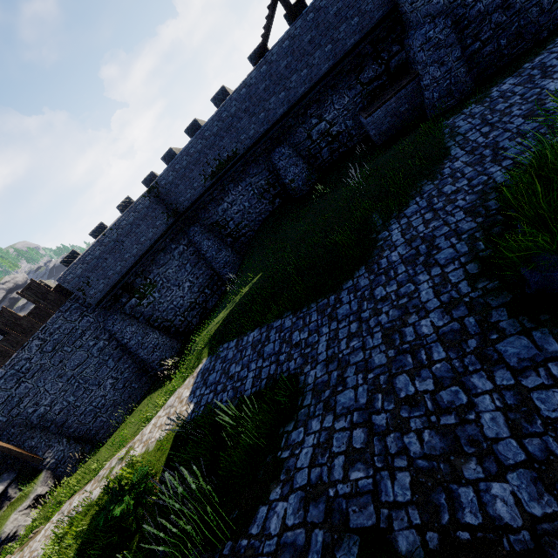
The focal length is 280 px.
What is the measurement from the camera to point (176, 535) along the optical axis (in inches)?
233

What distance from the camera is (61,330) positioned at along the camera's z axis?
58.1ft

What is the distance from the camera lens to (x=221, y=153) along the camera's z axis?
1720cm

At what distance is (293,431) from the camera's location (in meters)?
5.45

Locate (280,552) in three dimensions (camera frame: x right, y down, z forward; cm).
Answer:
(2, 350, 357)

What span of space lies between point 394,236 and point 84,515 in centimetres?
1408

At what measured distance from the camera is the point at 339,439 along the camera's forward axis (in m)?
4.54

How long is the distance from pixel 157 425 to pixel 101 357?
11122 millimetres

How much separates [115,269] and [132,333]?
4397 millimetres

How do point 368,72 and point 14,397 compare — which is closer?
point 368,72

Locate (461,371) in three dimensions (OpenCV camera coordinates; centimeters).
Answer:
(283, 144, 432)

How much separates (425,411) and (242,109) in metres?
16.8

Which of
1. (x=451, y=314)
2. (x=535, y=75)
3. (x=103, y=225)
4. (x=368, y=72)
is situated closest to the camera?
(x=451, y=314)

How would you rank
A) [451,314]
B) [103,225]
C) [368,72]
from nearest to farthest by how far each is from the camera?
[451,314] < [368,72] < [103,225]

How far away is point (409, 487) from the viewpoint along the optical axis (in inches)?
138

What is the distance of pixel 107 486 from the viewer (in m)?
7.70

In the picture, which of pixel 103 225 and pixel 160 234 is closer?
pixel 160 234

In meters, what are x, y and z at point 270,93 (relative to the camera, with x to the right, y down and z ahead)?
(-0.45, -10.08, 15.17)

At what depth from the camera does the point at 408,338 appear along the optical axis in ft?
17.7

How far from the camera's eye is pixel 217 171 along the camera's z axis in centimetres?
1789

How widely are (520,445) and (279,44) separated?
1751cm

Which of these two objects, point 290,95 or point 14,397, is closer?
point 290,95

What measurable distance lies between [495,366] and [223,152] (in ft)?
56.5
